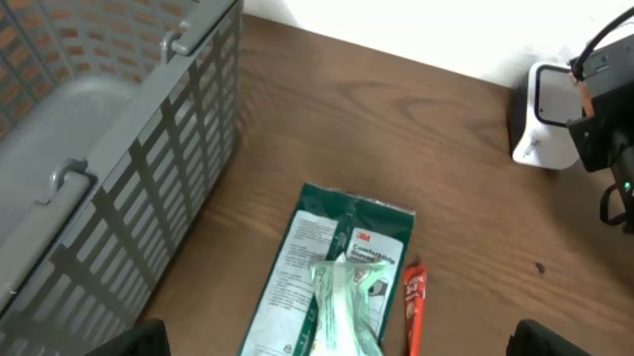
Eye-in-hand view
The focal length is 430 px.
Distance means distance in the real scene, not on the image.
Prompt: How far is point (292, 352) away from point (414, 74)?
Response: 0.445 metres

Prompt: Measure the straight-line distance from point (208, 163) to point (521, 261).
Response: 0.381 metres

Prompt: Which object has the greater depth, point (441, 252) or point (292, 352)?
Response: point (441, 252)

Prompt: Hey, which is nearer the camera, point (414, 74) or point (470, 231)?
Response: point (470, 231)

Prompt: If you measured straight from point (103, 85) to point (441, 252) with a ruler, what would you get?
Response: 0.474 metres

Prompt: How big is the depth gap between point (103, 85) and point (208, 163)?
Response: 0.140 metres

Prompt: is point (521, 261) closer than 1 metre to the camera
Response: yes

